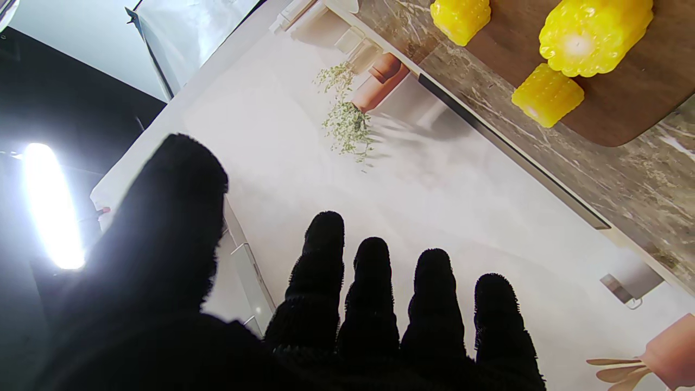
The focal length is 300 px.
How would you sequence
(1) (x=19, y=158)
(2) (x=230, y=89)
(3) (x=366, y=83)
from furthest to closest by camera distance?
(1) (x=19, y=158)
(2) (x=230, y=89)
(3) (x=366, y=83)

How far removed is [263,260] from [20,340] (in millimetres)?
1758

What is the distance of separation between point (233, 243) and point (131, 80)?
2.850 m

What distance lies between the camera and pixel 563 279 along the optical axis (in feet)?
1.710

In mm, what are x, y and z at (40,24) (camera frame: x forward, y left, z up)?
(2251, 2417, 1369)

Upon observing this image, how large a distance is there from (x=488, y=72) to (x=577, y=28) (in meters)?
0.251

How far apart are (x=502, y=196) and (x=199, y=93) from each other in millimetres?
1140

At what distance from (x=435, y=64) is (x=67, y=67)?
3.330 metres

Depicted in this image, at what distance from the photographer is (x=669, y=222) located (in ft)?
0.994

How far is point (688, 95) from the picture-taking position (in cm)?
17.0

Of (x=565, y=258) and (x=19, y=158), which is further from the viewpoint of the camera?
(x=19, y=158)

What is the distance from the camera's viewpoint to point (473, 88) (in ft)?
1.549

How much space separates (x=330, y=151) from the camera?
0.820 metres

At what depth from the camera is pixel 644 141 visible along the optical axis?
24.4cm

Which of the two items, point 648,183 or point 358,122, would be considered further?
point 358,122

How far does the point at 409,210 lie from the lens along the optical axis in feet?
2.226

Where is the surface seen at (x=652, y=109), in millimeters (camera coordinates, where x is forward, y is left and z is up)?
(197, -205, 62)

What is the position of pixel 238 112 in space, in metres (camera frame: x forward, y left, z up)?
(1.034, 0.394, 0.306)

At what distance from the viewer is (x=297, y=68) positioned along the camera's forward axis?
3.182 ft

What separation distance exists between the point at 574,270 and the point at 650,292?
0.105m

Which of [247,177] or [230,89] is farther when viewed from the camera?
[230,89]

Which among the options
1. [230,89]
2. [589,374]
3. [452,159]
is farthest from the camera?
[230,89]

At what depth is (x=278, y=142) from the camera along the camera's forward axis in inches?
36.03
